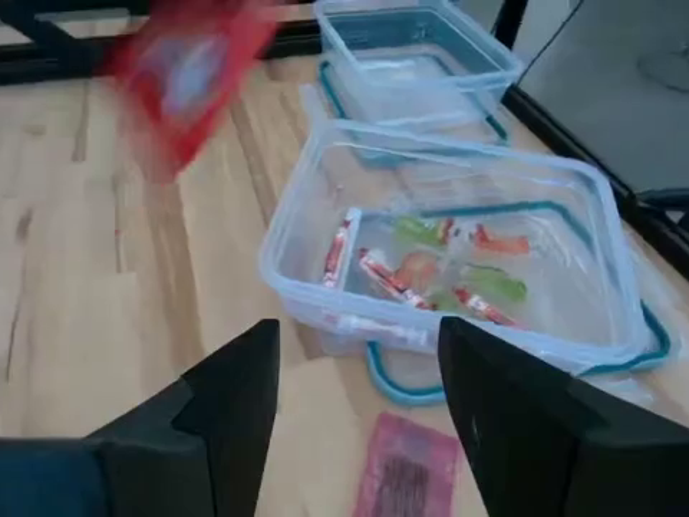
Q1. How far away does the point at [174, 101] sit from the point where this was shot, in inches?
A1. About 6.5 inches

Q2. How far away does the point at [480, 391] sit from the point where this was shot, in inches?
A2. About 3.4 inches

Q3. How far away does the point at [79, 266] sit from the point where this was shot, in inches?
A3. About 14.6 inches

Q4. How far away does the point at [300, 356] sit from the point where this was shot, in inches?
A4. About 13.0 inches

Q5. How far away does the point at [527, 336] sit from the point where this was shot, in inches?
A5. About 10.3 inches

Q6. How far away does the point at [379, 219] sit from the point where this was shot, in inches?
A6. About 16.8 inches

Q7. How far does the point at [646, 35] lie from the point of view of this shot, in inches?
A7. About 105.4 inches

